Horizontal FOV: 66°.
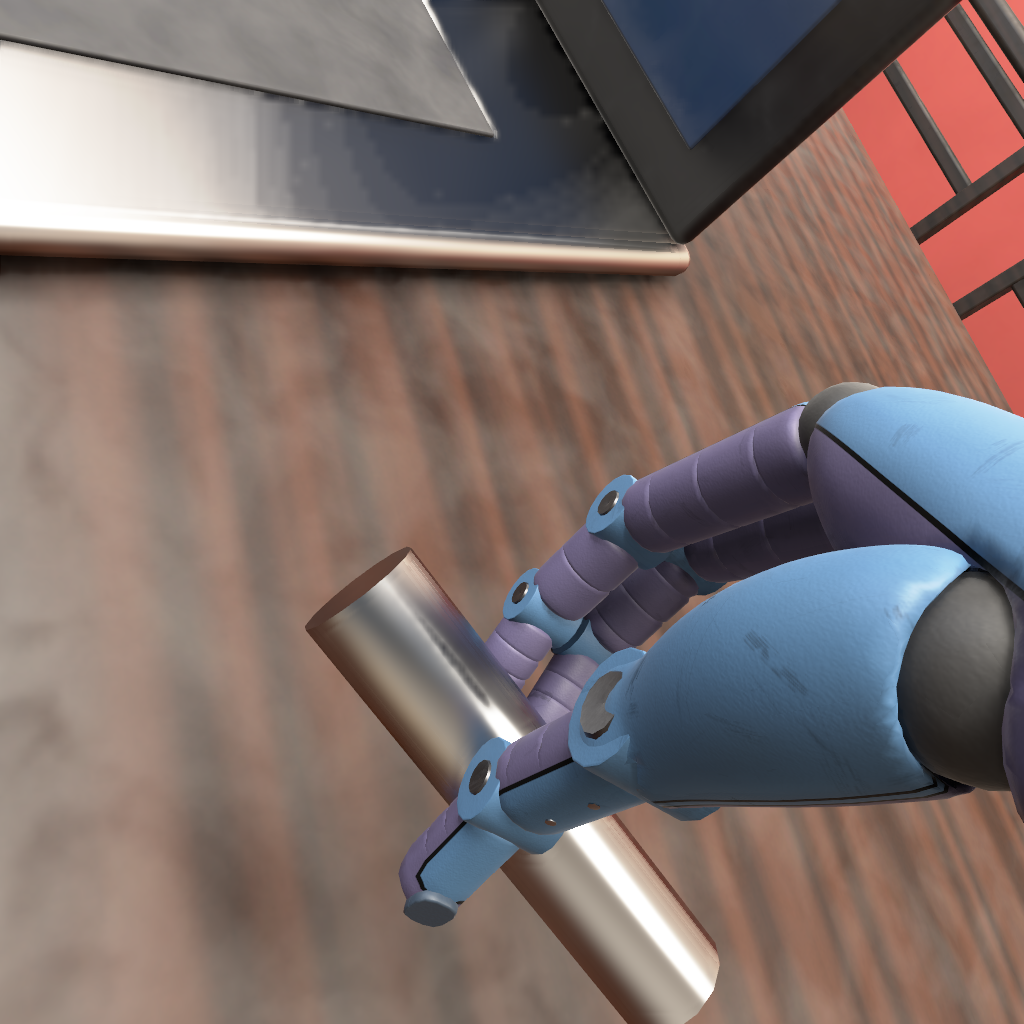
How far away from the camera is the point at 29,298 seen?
27.2 cm

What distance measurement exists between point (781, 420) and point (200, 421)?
0.736 ft

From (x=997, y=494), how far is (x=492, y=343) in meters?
0.347

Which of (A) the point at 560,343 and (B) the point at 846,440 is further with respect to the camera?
(A) the point at 560,343

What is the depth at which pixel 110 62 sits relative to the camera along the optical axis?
0.309 meters

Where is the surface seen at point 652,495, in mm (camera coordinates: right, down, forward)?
(29, -3, 161)

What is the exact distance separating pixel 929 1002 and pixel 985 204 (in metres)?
2.629

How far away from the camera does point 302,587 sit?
0.942ft

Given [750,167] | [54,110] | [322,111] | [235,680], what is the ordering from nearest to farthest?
[235,680]
[54,110]
[322,111]
[750,167]

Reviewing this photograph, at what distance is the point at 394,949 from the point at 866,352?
2.261 feet

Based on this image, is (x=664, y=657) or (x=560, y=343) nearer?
(x=664, y=657)

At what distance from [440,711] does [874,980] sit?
0.342 metres

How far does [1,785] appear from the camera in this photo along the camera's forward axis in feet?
0.685

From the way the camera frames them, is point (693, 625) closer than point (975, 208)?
Yes

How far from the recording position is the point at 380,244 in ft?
1.193

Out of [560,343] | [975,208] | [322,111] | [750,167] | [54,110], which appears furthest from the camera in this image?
[975,208]

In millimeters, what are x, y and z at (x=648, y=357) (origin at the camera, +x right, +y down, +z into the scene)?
(87, -99, 505)

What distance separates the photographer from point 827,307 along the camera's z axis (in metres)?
0.741

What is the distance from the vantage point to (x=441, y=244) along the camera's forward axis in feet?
1.278

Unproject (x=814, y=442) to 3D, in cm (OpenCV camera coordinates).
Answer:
(4.6, -1.1, 12.1)

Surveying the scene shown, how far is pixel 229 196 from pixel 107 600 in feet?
0.556

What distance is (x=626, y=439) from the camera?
45.1 centimetres

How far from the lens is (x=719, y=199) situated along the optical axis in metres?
0.510
